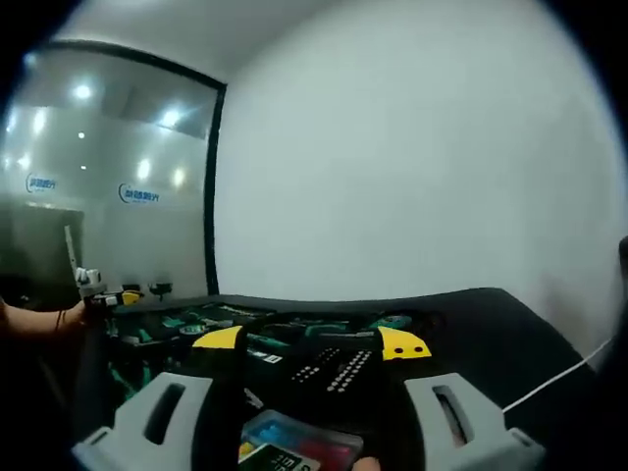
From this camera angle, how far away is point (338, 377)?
15.1 centimetres

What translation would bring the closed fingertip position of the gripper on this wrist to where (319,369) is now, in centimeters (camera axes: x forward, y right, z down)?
(4.2, -0.4, 7.4)

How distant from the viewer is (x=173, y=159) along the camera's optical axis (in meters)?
0.947

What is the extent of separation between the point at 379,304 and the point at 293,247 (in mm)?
392

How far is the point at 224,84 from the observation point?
124.2cm

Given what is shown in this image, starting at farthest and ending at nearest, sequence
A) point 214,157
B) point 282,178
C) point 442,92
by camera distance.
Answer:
point 214,157 > point 282,178 > point 442,92

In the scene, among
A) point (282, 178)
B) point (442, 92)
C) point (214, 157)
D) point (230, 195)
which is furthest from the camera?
point (214, 157)

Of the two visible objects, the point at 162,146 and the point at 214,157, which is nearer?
the point at 162,146

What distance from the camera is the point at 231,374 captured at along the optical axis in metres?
0.062

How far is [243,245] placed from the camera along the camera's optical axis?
929 mm

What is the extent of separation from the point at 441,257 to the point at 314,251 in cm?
40.7

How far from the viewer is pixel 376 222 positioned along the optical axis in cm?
58.7

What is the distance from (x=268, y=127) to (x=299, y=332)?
0.899 meters

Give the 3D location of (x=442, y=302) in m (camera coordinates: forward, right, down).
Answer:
(0.349, 0.267, 0.139)

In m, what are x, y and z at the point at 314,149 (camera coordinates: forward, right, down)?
(0.719, 0.012, -0.312)

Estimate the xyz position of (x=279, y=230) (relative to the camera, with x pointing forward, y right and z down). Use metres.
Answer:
(0.803, -0.125, -0.018)

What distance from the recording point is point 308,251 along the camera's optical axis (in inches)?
28.42

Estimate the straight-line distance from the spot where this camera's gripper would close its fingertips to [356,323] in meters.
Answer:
0.202

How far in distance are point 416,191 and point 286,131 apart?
0.587 m

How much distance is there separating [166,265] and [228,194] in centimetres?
50.3

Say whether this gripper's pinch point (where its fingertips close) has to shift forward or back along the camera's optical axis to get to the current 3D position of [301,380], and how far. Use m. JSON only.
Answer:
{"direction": "forward", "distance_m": 0.023}

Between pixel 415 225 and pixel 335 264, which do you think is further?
pixel 335 264

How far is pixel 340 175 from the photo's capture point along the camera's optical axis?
25.81 inches

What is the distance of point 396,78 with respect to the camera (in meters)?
0.525

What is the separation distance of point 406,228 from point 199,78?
1.697 m

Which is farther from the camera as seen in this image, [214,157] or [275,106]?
[214,157]

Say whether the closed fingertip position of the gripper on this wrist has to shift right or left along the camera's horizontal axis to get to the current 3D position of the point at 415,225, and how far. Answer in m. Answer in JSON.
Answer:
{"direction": "right", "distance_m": 0.274}
